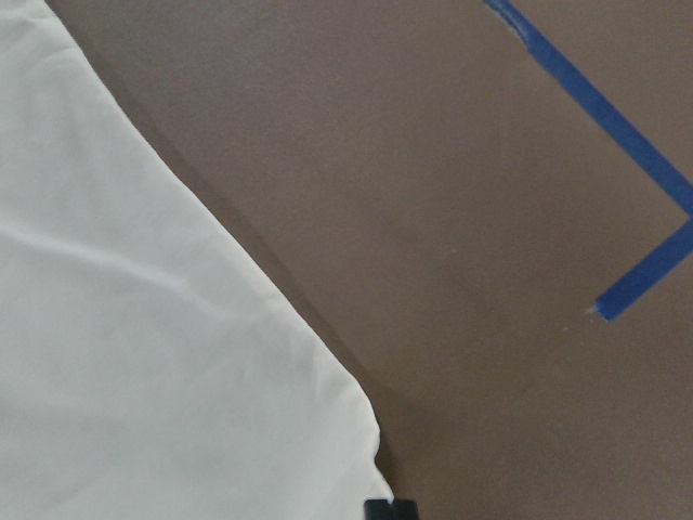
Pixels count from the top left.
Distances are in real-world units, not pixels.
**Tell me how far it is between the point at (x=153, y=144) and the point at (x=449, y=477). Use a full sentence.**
A straight line from the point at (x=153, y=144) to the point at (x=449, y=477) would be 18.9 cm long.

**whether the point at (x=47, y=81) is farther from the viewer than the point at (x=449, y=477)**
Yep.

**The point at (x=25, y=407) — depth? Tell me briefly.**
The point at (x=25, y=407) sits 21.0 cm from the camera.

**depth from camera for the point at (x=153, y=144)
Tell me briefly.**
The point at (x=153, y=144) sits 22.6 cm from the camera.

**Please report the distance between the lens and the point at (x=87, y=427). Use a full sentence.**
The photo places the point at (x=87, y=427) at a depth of 20.7 cm.

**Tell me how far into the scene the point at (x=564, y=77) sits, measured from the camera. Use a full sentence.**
The point at (x=564, y=77) has a depth from the camera of 21.6 cm.

